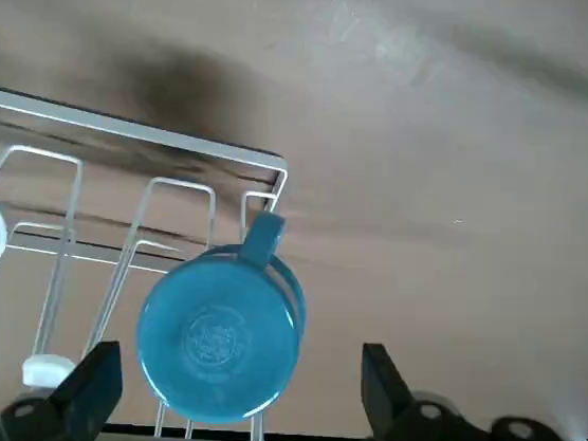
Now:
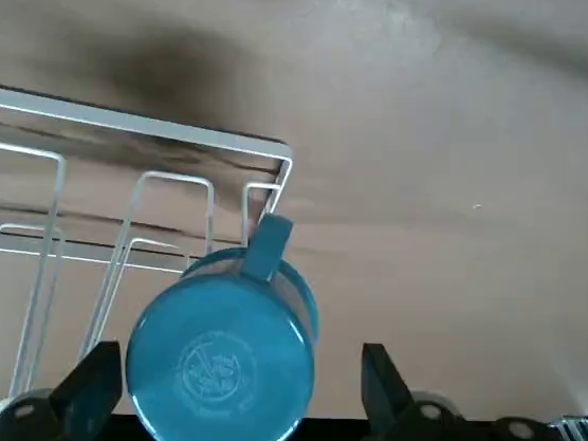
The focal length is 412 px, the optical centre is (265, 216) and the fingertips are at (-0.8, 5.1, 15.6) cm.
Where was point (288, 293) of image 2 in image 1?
[278, 279]
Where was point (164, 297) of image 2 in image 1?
[172, 273]
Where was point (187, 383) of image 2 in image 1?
[189, 349]
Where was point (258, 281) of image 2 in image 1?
[252, 264]
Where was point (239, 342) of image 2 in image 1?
[235, 315]
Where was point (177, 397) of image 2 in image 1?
[179, 360]
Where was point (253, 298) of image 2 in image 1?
[248, 277]
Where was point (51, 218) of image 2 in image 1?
[66, 219]
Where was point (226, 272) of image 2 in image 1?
[227, 255]
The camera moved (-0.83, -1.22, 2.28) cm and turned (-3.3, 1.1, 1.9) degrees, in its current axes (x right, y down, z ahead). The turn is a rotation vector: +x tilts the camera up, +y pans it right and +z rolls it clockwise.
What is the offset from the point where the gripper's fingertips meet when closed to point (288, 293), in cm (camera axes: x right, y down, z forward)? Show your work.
Match in image 1: (278, 279)
Lens distortion: small
With the camera's turn undone = (278, 279) rotated by (3.3, -1.1, -1.9) degrees = (272, 255)
Parallax in y = 255 - 293 = -38 px
Pixels from centre = 255 - 216 = 39 px
Depth = (focal length * move down - pixels from centre * move ahead) / parallax = (412 * (-1.22) - 39 * 2.28) / (-38) = (-502.64 - 88.92) / (-38) = -591.56 / (-38) = 15.6 cm
Right of the camera = (x - centre x) * depth / focal length = (288 - 265) * 15.6 / 412 = 0.9 cm
Down from the camera = (y - centre y) * depth / focal length = (293 - 216) * 15.6 / 412 = 2.9 cm
Offset = (right, down, depth) - fingertips = (0.9, 2.9, 15.6) - (-0.8, 5.1, 15.6) = (1.7, -2.2, 0.0) cm
Between the fingers? no
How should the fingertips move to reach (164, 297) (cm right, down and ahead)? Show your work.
Match in image 1: (172, 273)
Lens distortion: small
With the camera's turn undone = (172, 273) rotated by (3.3, -1.1, -1.9) degrees = (166, 252)
Parallax in y = 252 - 297 = -45 px
Pixels from centre = 252 - 216 = 36 px
Depth = (focal length * move down - pixels from centre * move ahead) / parallax = (412 * (-1.22) - 36 * 2.28) / (-45) = (-502.64 - 82.08) / (-45) = -584.72 / (-45) = 13.0 cm
Right of the camera = (x - centre x) * depth / focal length = (164 - 265) * 13.0 / 412 = -3.2 cm
Down from the camera = (y - centre y) * depth / focal length = (297 - 216) * 13.0 / 412 = 2.6 cm
Offset = (right, down, depth) - fingertips = (-3.2, 2.6, 13.0) - (-0.8, 5.1, 15.6) = (-2.4, -2.5, -2.6) cm
Between the fingers? no
